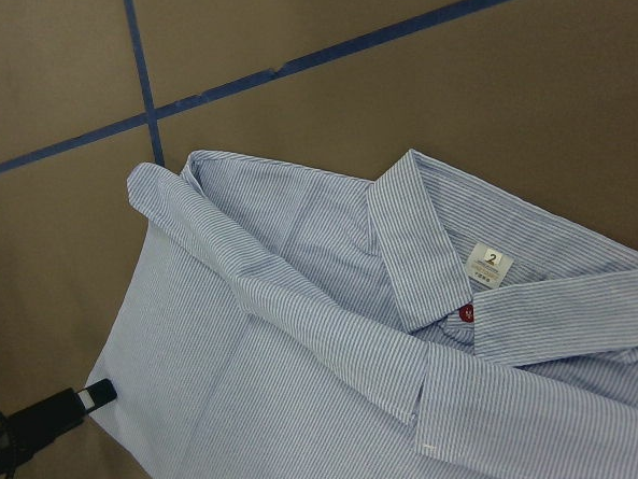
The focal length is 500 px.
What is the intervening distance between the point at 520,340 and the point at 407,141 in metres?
0.15

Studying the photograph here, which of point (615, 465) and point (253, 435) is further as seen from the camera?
point (253, 435)

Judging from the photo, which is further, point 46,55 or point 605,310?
point 46,55

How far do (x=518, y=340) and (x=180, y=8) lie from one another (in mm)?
365

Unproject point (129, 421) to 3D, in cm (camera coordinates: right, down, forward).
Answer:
(-17.6, 16.9, 46.1)

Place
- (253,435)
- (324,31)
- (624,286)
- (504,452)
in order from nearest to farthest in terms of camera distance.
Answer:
(624,286), (504,452), (324,31), (253,435)

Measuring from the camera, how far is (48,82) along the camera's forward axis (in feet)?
1.57

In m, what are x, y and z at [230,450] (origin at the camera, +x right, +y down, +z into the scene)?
(-0.075, 0.178, 0.420)

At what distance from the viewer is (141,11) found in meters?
0.42

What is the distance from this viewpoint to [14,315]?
0.53m

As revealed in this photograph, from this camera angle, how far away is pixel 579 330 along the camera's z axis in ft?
1.03

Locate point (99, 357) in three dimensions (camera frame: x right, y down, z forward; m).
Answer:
(-0.211, 0.114, 0.477)

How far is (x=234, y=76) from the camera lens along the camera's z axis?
0.40 m

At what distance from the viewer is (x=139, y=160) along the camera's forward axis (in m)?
0.44

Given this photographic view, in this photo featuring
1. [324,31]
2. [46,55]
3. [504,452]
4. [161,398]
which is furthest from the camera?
[46,55]

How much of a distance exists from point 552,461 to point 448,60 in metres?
0.27

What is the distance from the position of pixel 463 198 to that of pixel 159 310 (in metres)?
0.28

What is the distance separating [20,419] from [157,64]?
30.6cm

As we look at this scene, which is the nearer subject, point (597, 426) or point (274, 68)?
point (597, 426)

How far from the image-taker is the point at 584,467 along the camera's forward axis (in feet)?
1.04

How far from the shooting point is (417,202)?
0.35 metres

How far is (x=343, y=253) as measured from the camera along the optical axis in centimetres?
37.4

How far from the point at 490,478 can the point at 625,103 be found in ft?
0.85
